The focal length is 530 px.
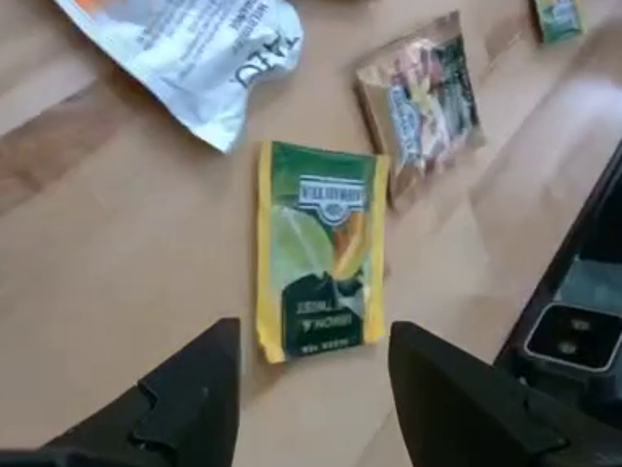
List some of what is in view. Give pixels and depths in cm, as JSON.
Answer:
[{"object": "orange-and-white sachet", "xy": [174, 25], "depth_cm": 14.9}, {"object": "green-and-yellow sachet", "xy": [319, 252], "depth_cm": 19.5}]

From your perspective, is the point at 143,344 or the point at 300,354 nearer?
the point at 143,344

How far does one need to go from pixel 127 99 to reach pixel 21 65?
0.028 meters

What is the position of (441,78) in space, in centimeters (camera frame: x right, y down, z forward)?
(5.9, -7.0, 24.4)

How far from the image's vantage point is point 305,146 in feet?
0.620

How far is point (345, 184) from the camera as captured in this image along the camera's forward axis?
204 millimetres

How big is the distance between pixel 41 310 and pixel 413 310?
0.164m

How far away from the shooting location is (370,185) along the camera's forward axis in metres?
0.214

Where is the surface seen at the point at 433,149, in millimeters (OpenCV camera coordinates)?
(55, -37, 243)

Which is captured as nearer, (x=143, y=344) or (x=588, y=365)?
(x=143, y=344)

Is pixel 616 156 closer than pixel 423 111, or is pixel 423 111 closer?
pixel 423 111

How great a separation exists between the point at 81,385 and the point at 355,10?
6.54 inches

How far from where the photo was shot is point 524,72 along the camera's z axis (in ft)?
1.014

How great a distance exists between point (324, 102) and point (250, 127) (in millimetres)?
37

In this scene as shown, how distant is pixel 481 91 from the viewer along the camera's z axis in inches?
10.96

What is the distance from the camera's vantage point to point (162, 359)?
154 mm

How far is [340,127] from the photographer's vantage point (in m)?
0.205

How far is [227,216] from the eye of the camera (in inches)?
6.66
